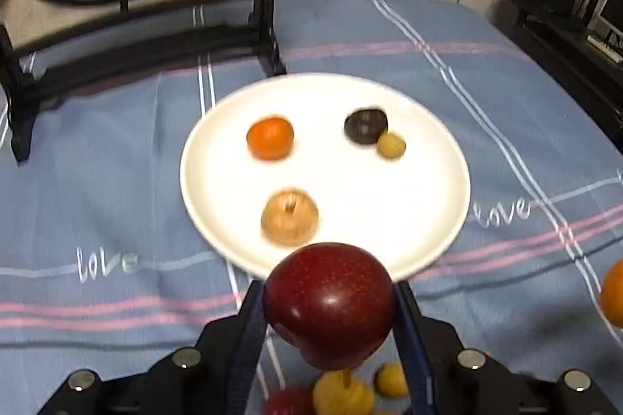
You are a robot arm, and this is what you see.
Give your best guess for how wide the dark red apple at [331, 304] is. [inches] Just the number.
1.5
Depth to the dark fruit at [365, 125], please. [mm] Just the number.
353
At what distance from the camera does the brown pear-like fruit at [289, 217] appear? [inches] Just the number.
10.5
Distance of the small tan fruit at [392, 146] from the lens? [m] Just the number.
0.341
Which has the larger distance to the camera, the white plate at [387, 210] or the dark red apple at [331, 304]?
white plate
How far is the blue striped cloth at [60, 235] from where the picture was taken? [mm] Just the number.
264
